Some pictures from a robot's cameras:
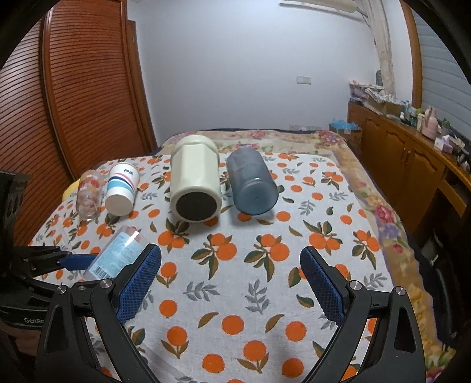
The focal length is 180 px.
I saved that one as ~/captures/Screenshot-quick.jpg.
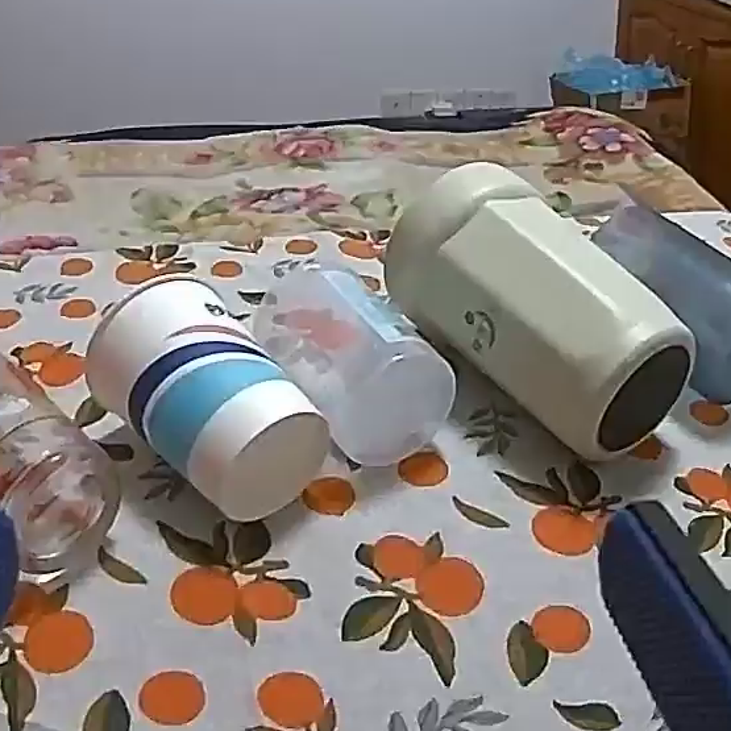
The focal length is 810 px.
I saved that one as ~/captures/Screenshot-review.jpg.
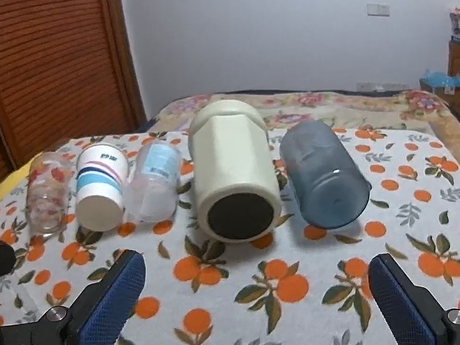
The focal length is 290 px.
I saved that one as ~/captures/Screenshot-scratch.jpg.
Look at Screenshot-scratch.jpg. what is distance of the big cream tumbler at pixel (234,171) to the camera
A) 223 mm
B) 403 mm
A)

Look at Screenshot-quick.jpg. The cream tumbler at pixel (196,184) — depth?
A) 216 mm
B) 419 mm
A)

